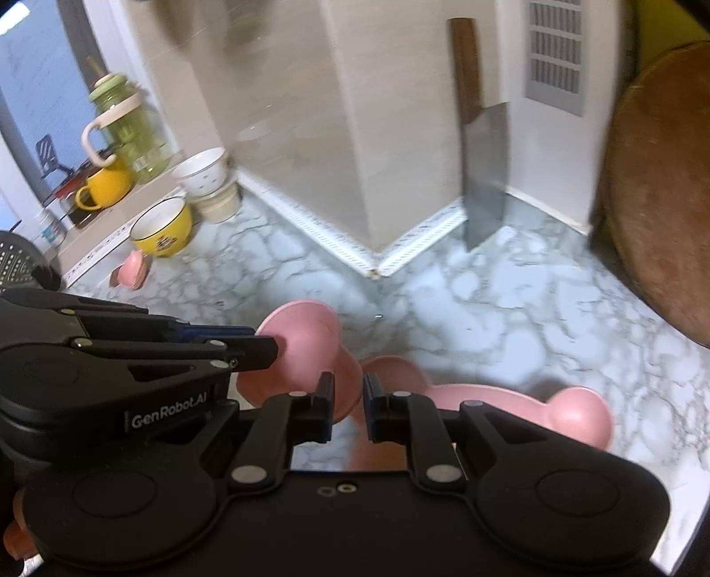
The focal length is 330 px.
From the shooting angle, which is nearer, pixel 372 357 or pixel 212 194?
pixel 372 357

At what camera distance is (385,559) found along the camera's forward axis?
0.038 meters

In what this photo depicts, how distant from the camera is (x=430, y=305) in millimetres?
387

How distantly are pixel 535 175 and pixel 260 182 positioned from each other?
44.0 centimetres

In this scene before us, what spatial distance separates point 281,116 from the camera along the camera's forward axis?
1.067ft

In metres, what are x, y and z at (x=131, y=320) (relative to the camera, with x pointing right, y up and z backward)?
(-0.105, -0.009, -0.136)

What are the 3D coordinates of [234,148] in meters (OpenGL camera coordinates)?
(-0.213, 0.289, -0.548)

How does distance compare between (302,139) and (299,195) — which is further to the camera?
(299,195)

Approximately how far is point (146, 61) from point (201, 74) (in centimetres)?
13.1

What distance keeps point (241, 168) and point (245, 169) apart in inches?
0.93

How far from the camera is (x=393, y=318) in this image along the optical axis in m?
0.386

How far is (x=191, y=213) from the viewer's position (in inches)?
22.35

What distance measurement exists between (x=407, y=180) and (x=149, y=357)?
29.2 cm

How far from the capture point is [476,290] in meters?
0.388

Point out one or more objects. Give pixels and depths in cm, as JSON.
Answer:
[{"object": "yellow bowl", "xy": [163, 230], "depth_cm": 50.1}]

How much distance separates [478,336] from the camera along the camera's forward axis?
13.67 inches

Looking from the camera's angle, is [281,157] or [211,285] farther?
[211,285]

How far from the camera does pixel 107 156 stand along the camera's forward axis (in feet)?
1.537
